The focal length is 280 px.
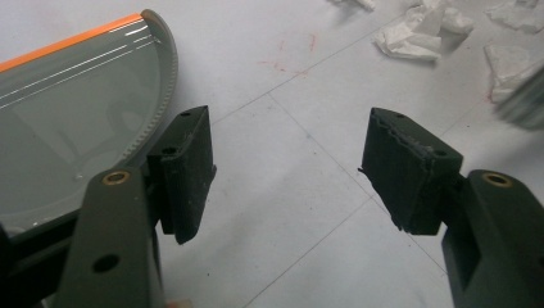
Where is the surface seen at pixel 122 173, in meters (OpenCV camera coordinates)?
(-0.042, 0.006, 0.078)

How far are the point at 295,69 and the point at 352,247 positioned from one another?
0.123 meters

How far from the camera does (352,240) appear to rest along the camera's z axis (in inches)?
5.57

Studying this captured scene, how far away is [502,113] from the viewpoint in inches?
7.14

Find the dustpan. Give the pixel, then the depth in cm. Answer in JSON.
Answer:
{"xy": [69, 122], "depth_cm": 17.1}

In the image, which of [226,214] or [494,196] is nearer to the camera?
[494,196]

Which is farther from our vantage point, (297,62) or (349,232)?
(297,62)

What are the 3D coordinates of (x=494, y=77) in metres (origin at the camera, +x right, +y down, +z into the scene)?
(0.158, -0.054, 0.196)

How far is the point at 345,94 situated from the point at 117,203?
0.158 metres

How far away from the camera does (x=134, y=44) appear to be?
0.670 ft

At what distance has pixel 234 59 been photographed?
201mm

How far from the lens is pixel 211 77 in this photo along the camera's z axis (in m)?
0.192

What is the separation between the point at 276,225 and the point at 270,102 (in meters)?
0.081

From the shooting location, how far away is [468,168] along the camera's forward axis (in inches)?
6.32

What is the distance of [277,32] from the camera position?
0.216 m

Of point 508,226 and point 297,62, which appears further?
point 297,62

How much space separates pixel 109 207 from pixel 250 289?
0.086 m

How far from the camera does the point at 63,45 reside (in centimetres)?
20.0
